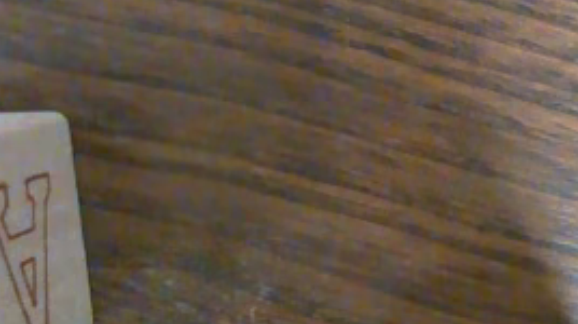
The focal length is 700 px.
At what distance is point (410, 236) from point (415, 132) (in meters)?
0.014

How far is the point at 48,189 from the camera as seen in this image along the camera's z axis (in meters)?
0.089

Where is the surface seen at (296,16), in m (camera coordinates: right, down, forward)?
(0.001, -0.019, 0.092)

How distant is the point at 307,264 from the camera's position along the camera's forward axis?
0.315 feet

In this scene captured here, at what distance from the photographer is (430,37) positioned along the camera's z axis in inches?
3.54

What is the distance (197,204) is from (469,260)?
0.037 m

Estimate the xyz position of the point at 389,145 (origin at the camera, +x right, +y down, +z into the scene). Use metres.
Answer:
(0.013, -0.002, 0.092)

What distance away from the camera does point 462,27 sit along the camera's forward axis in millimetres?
89

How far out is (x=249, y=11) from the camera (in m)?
0.093

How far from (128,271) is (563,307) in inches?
2.36

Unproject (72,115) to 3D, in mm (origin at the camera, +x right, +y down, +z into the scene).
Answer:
(-28, -6, 97)

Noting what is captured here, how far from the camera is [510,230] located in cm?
9.1

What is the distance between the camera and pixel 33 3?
0.315 ft

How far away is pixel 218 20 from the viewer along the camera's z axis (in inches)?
3.69

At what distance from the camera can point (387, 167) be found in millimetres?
92

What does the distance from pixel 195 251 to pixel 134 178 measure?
13 millimetres
